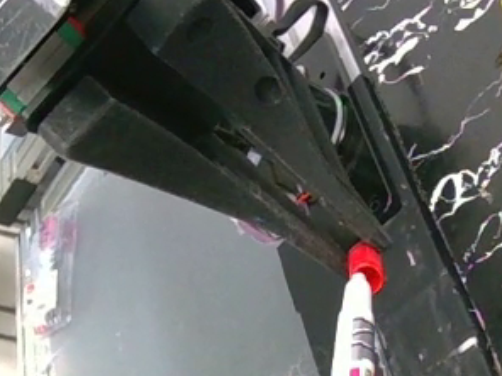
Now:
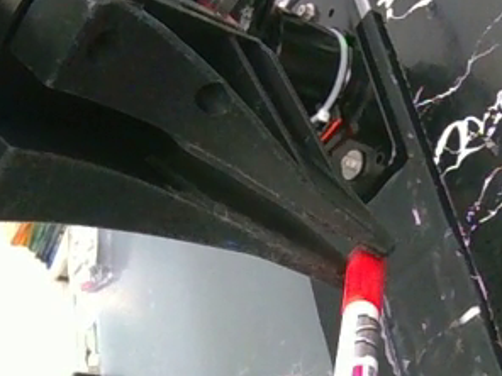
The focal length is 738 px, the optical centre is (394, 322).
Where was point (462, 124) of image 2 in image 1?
[456, 176]
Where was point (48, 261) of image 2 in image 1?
out of view
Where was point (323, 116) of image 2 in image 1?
hidden
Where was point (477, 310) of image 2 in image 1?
[474, 341]
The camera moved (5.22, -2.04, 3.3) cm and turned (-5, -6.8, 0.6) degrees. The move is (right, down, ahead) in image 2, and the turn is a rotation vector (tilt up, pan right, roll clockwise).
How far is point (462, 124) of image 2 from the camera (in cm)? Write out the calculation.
Match in image 1: (456, 176)
Lens distortion: small
Corrected for the turn = (456, 176) rotated by (5, 6.8, -0.6) degrees = (546, 103)
Parallax in x = 546 - 462 = 84 px
Pixels from centre = 546 - 394 = 152 px
Depth = (focal length · move right - pixels from centre · move ahead) / parallax = (738 · 5.22 - 152 · 3.3) / 84 = (3852.36 - 501.6) / 84 = 3350.76 / 84 = 39.9 cm
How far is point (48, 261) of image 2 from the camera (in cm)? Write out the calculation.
Match in image 1: out of view, so can't triangulate
Depth ≈ 258.4 cm
